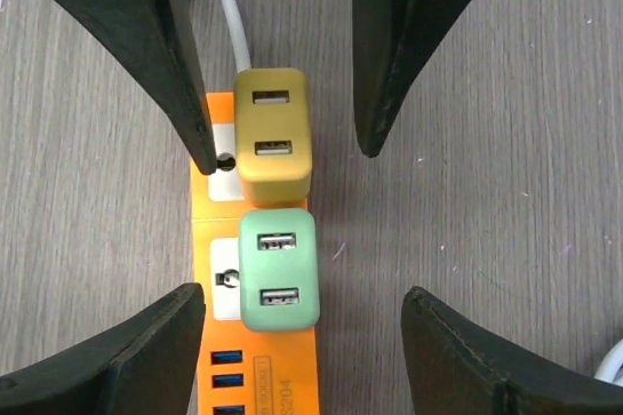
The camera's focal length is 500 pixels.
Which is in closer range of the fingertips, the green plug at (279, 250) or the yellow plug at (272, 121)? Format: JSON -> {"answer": "green plug"}
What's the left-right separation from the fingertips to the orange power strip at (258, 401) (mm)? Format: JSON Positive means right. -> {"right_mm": -17}
